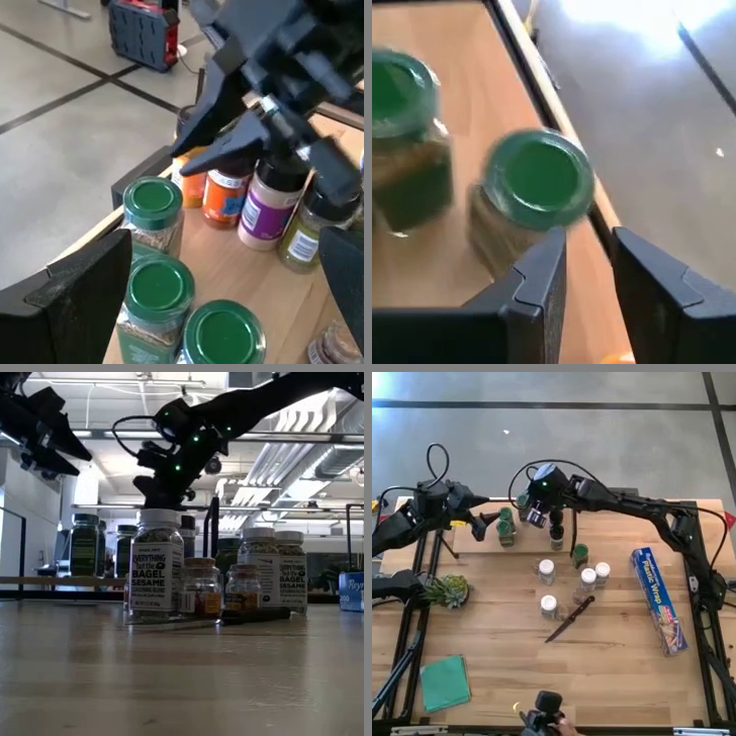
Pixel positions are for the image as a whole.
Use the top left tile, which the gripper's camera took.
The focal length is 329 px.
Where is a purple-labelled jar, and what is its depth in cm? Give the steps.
Position in the image: (265, 211)
Opposite edges: (249, 192), (293, 209)
Size in pixels = sqrt((293 - 249)^2 + (209 - 192)^2) = 47 px
True size: about 4.3 cm
Distance = focal length * true size / size in pixels = 329 * 4.3 / 47 = 30.1 cm
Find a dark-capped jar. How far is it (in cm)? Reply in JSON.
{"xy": [311, 228], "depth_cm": 28.7}
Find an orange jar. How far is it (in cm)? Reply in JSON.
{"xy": [223, 197], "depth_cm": 32.7}
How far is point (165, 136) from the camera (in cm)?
191.6
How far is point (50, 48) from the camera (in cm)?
261.5
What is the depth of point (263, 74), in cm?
20.3
